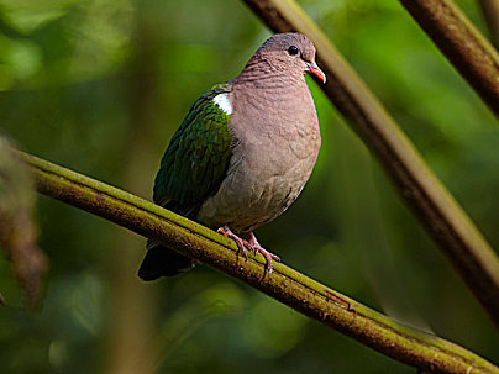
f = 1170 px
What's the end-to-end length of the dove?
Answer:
roughly 22 cm
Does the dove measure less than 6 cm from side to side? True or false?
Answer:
false
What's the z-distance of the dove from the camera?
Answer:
roughly 93 cm
